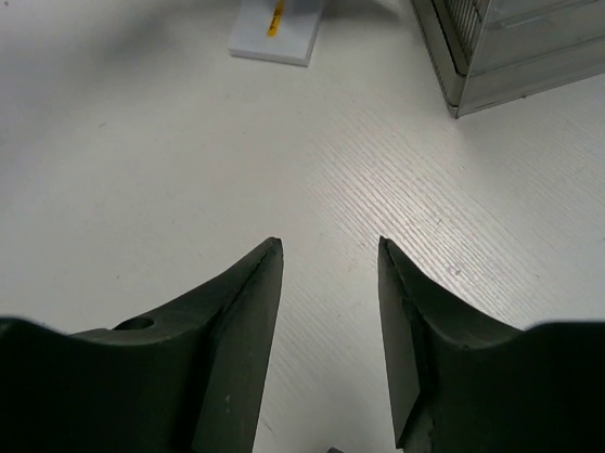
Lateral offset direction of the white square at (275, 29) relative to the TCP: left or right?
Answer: Left
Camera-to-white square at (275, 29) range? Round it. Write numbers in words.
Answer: Thirty-nine centimetres
